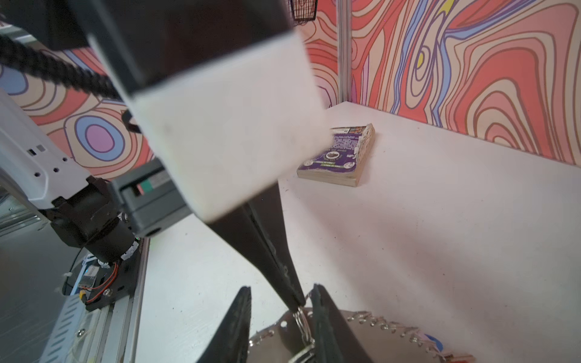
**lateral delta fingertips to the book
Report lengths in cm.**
right: 13

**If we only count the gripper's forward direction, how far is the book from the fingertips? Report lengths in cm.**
33

